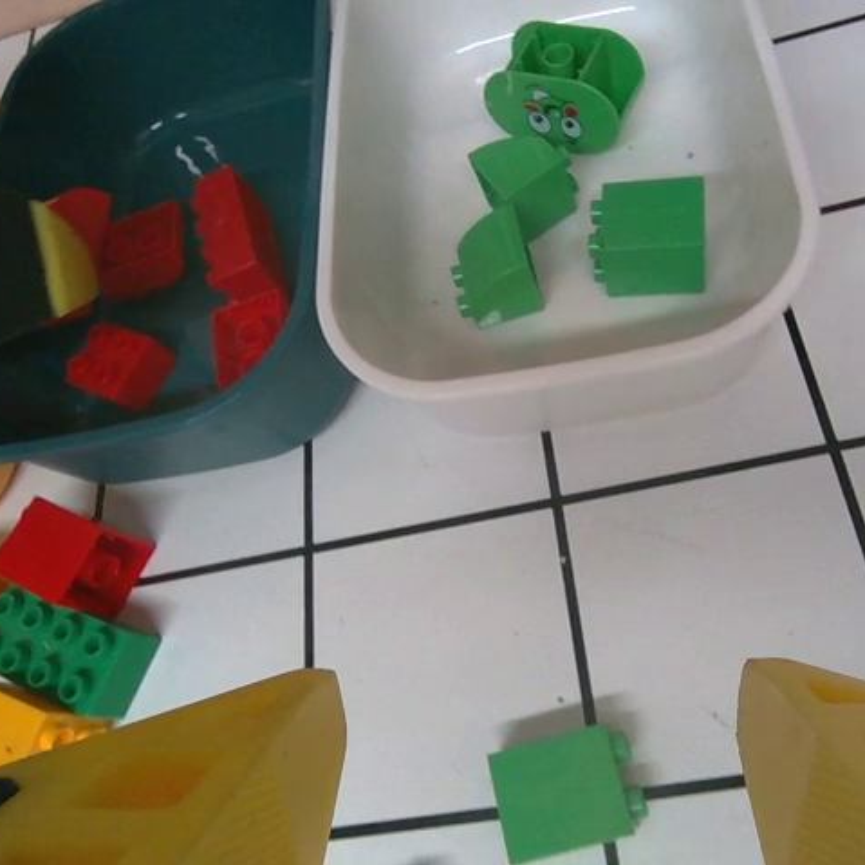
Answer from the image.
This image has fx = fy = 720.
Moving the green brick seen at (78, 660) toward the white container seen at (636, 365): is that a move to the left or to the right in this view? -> right
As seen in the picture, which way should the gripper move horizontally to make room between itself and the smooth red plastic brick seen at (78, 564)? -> right
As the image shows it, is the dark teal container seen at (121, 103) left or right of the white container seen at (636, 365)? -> left
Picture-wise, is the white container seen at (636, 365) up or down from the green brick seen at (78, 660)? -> up
